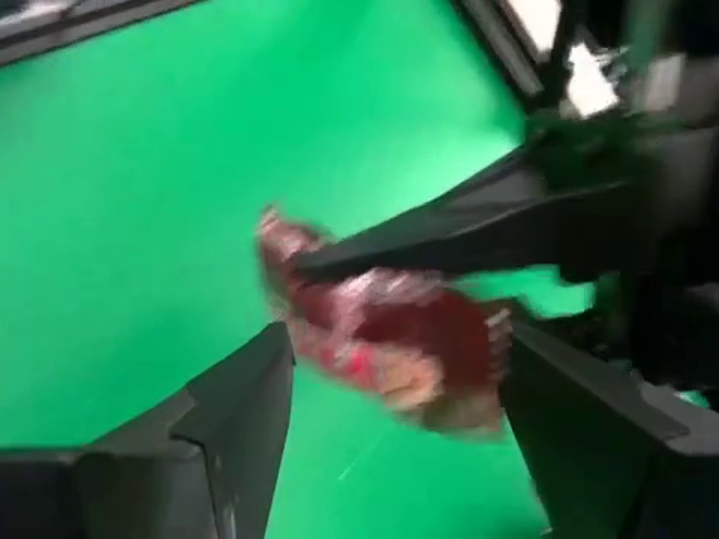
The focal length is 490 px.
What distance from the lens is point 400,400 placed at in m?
0.115

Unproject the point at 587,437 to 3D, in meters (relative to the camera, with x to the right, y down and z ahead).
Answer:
(0.034, 0.025, 0.072)

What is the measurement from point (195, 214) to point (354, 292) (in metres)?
0.198

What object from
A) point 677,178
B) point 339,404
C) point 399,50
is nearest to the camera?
point 677,178

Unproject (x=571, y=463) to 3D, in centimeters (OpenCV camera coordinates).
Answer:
(3.3, 3.0, 7.7)

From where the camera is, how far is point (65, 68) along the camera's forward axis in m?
0.266

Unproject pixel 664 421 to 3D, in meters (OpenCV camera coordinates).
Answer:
(0.040, 0.020, 0.065)

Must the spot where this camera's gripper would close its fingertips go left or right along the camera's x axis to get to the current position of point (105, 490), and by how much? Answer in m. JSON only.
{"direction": "left", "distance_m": 0.026}

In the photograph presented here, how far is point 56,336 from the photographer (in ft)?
0.762

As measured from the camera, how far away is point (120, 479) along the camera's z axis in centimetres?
3.9

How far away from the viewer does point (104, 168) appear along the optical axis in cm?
26.4

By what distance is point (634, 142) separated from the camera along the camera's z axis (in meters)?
0.099

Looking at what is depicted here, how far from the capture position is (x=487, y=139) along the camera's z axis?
47.8 centimetres

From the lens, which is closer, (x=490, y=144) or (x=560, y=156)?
(x=560, y=156)

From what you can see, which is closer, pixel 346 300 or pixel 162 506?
pixel 162 506

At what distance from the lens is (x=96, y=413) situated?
234 millimetres

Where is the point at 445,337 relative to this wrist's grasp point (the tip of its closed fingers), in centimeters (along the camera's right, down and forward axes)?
(1.4, -0.3, 0.7)

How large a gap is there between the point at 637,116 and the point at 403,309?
0.065m

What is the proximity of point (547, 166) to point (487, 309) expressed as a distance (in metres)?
0.037

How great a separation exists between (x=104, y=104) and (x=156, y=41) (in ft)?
0.196

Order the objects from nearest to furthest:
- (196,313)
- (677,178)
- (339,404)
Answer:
(677,178) < (196,313) < (339,404)

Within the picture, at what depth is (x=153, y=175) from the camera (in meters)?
0.279

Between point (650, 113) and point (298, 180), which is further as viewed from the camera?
point (298, 180)

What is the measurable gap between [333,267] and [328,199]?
0.781 ft

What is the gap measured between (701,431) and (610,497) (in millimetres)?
15

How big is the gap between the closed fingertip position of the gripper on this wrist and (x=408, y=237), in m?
0.027

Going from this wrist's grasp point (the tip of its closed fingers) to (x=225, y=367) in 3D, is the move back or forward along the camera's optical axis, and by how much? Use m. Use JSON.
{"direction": "back", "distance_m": 0.029}
